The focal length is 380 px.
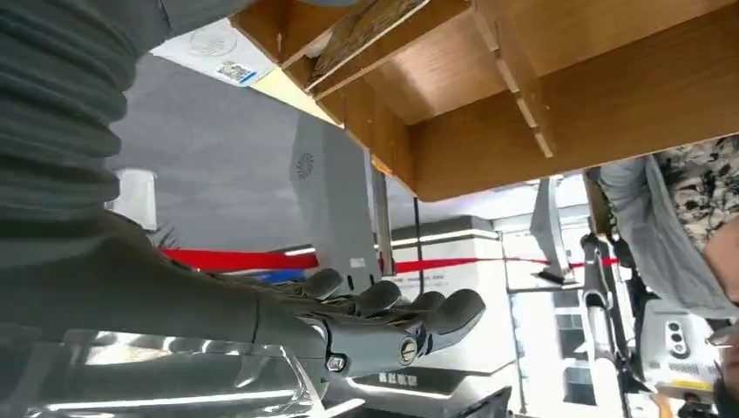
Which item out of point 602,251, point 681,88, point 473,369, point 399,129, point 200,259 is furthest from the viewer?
point 473,369

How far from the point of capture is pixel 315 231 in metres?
1.254

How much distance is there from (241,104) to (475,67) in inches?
74.85

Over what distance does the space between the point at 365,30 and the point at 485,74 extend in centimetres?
12.6

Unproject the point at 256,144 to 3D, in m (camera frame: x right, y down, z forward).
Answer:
(-0.735, -0.431, 2.438)

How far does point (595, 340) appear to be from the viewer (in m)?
1.708

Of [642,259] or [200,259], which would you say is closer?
[642,259]

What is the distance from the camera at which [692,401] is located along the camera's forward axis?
1427 millimetres

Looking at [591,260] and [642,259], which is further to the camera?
[591,260]

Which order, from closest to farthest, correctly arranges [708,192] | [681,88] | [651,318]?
[681,88] → [708,192] → [651,318]

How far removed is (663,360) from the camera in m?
1.454

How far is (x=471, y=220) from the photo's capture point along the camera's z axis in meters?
5.682

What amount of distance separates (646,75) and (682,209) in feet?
2.025

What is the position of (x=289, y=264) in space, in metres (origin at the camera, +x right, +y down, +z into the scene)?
(-0.260, 0.171, 1.218)

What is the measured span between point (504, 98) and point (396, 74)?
7.1cm

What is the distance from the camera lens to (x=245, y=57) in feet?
0.872

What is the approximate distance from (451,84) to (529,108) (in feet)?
0.219

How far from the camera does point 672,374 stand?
1439mm

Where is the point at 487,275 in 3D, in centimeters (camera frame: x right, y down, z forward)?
(170.6, 93.4, 547.6)

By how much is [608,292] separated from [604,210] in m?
0.523

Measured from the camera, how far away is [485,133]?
0.808 ft

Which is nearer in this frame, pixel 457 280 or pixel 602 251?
pixel 602 251

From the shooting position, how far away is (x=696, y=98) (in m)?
0.180
